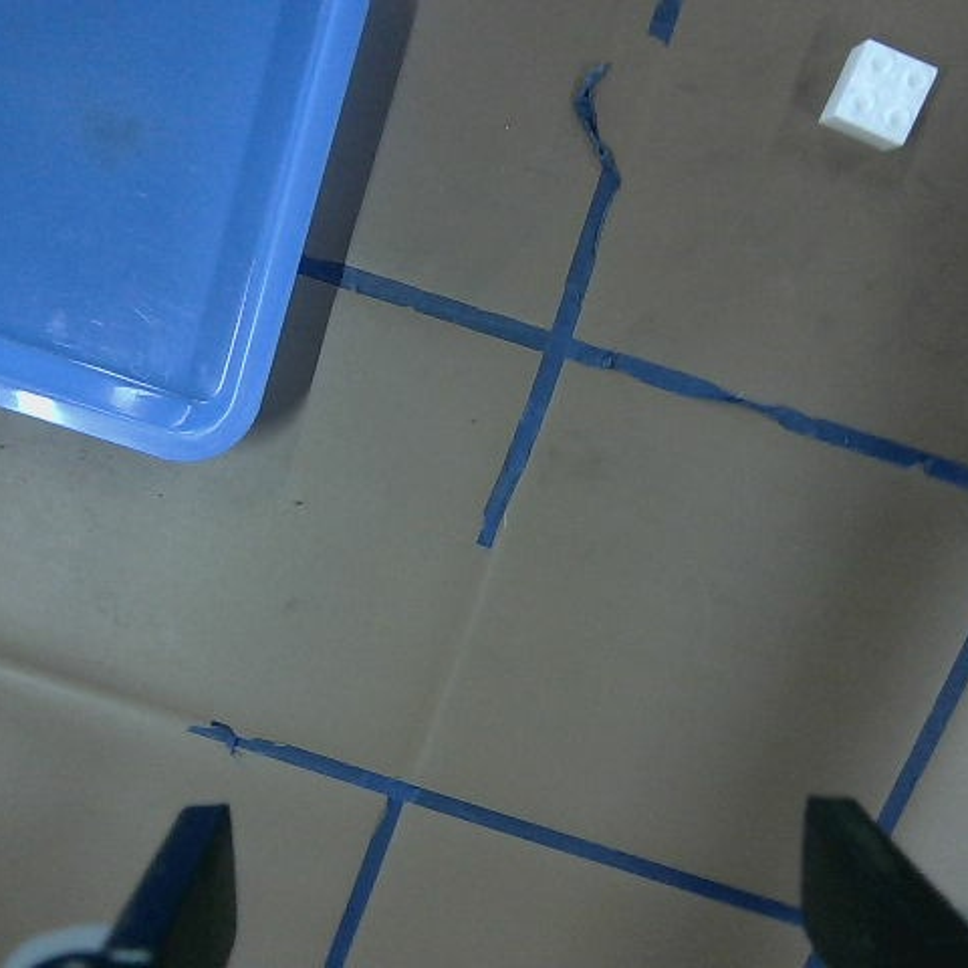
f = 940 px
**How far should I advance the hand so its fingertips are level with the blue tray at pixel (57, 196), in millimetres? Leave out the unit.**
286

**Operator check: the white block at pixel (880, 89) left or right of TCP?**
right

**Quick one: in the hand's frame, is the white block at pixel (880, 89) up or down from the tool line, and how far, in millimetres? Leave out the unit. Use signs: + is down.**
-192

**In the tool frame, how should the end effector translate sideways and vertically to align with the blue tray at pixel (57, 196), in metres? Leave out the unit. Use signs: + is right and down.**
(-0.189, -0.158)

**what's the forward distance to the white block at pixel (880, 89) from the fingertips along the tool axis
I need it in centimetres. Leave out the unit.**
24.2

